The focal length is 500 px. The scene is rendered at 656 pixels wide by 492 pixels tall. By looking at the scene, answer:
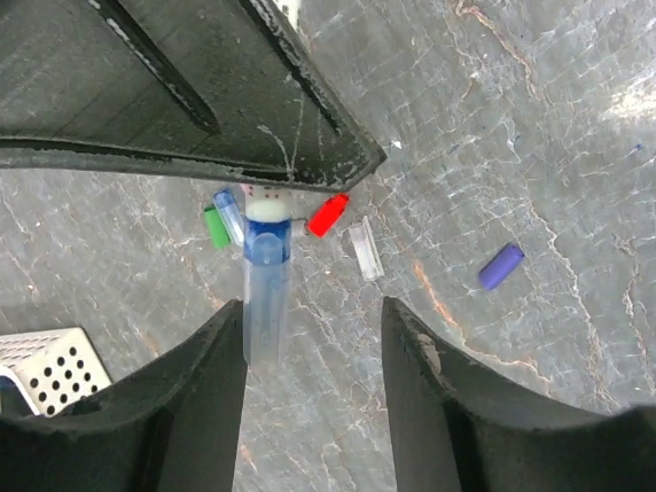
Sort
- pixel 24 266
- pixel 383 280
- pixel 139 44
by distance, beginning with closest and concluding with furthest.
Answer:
1. pixel 139 44
2. pixel 383 280
3. pixel 24 266

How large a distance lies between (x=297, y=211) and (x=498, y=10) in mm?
172

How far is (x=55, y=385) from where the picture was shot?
43.7 centimetres

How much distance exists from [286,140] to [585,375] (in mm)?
302

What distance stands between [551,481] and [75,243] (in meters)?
0.46

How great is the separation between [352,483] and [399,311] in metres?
0.37

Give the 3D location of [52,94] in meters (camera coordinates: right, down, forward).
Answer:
(-0.052, -0.028, 0.091)

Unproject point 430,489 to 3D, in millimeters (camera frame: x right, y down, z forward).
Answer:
(17, 39, 80)

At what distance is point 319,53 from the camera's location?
29.6cm

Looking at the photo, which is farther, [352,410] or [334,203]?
[352,410]

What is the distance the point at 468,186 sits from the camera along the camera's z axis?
300 mm

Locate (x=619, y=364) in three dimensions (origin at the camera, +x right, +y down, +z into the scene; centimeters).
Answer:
(18.5, 7.5, 31.5)

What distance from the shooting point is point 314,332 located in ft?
1.26

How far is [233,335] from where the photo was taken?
115 millimetres

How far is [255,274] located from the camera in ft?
0.42

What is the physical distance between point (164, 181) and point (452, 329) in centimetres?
23.7

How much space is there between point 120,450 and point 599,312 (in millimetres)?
317

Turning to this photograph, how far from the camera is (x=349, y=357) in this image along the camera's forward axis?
1.261 ft

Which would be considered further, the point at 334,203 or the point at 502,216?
the point at 334,203

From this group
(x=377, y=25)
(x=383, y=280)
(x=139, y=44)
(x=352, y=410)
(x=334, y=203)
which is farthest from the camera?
(x=352, y=410)

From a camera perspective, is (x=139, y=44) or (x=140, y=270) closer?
(x=139, y=44)

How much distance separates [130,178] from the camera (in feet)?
1.26

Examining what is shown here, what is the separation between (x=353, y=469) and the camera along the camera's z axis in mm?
435
